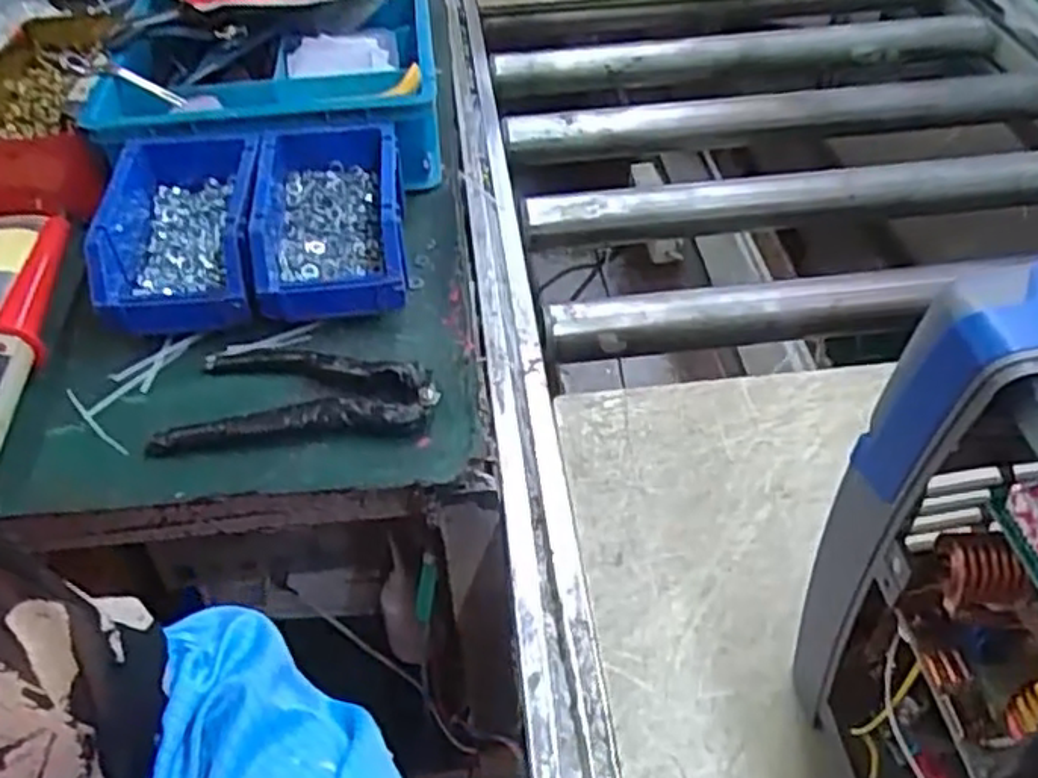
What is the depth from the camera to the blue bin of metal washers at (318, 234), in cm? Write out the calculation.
Edge pixels: (325, 126), (325, 319)
Real size across the view ≈ 14.4 cm
Size in the image = 319 − 126 = 193 px
Focal length ≈ 870 px
Depth = focal length × real size ÷ size in the image = 870 × 14.4 ÷ 193 = 64.9 cm
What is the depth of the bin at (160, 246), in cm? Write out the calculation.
Edge pixels: (171, 137), (171, 334)
Real size across the view ≈ 14.4 cm
Size in the image = 334 − 137 = 197 px
Depth = focal length × real size ÷ size in the image = 870 × 14.4 ÷ 197 = 63.6 cm
